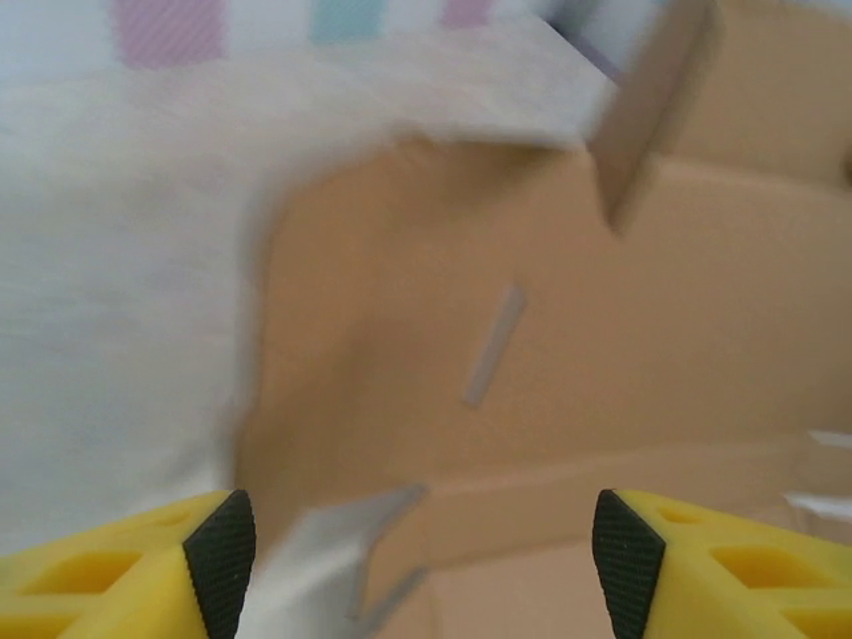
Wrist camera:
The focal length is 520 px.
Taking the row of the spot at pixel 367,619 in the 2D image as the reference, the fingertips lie above it.
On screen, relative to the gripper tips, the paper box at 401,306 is higher.
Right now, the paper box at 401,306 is 9 centimetres from the gripper tips.
